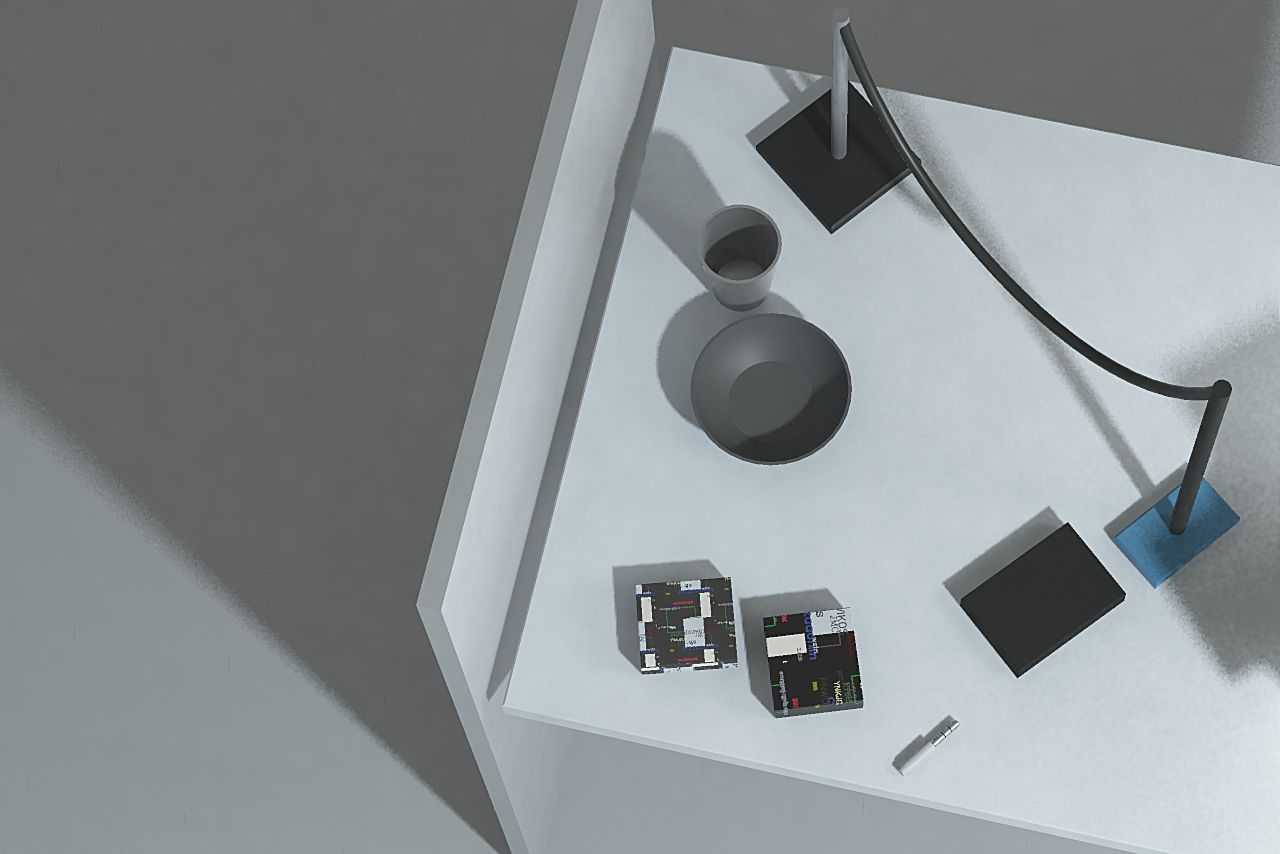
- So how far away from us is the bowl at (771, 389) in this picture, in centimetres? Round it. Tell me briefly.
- Its depth is about 309 centimetres.
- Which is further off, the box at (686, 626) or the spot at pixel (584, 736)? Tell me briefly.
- The spot at pixel (584, 736) is farther.
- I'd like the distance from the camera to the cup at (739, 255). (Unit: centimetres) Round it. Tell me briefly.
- The camera is 313 centimetres from the cup at (739, 255).
